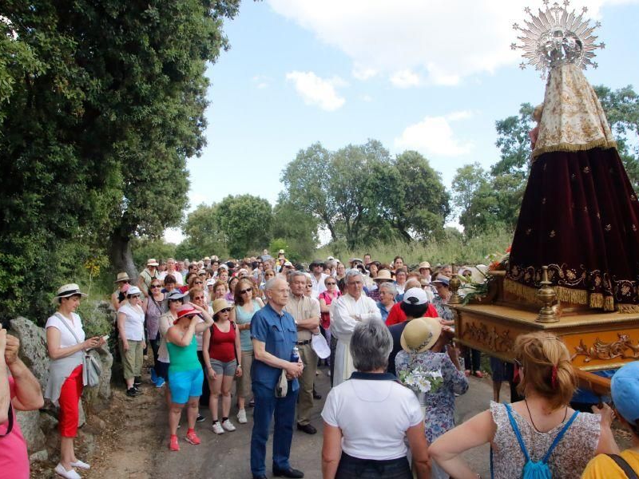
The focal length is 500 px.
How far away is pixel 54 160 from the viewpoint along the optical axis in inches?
304

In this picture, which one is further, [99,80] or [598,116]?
[99,80]

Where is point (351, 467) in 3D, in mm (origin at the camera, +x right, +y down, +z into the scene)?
(184, 1334, 2899)

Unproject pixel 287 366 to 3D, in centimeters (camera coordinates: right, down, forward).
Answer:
(-31, 124, 480)

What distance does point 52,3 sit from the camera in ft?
24.3

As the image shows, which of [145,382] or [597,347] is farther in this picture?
[145,382]

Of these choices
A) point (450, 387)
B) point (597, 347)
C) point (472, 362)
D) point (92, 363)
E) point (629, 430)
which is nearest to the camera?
point (629, 430)

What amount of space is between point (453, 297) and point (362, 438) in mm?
1610

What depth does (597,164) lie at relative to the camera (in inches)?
133

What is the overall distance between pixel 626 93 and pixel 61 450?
92.3 feet

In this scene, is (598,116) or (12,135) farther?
(12,135)

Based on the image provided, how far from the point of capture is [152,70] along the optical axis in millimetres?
8058

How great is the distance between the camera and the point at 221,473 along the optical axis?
17.5ft

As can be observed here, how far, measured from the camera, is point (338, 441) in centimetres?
291

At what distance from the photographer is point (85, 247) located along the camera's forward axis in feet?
29.9

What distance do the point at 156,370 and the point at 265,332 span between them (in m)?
4.84

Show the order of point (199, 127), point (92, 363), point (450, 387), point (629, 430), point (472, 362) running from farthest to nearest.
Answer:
point (199, 127) → point (472, 362) → point (92, 363) → point (450, 387) → point (629, 430)

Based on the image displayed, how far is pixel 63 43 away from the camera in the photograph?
718cm

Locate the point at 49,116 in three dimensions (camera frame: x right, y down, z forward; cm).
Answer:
(-426, -193, 781)

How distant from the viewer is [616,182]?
3.41 metres

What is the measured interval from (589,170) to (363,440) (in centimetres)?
231

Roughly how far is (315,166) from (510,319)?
146 feet

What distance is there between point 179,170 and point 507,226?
15.7 m
